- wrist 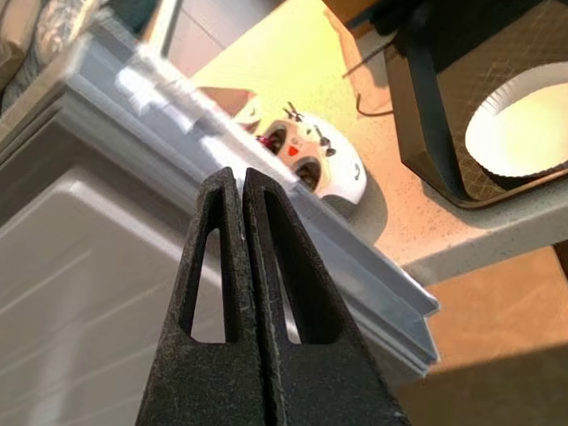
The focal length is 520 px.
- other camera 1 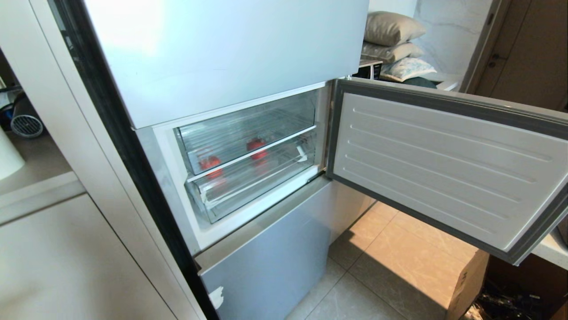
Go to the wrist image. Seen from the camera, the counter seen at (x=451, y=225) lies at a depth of 475 mm.
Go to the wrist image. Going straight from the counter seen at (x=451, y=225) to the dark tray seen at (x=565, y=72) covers 164 mm.
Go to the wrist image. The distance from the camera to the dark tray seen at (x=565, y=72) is 488 mm.
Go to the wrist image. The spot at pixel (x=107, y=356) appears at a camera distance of 424 mm.
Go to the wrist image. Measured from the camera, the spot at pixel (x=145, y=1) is 1511 mm away.
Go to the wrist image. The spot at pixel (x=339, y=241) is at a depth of 400 mm.
